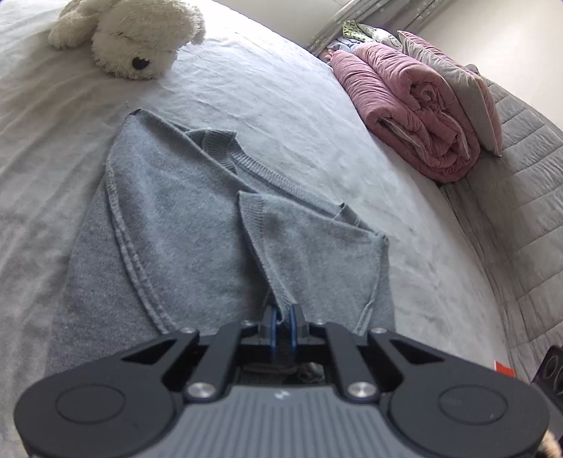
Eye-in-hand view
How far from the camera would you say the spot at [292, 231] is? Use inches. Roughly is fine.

10

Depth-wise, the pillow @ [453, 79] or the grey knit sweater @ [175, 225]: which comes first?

grey knit sweater

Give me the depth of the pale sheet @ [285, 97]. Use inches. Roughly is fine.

20

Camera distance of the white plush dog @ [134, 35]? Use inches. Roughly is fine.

9

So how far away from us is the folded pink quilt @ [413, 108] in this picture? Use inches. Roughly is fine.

30

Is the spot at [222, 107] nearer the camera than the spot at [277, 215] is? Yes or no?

no

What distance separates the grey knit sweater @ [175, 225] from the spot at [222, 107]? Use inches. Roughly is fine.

9

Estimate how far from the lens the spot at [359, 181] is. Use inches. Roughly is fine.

18

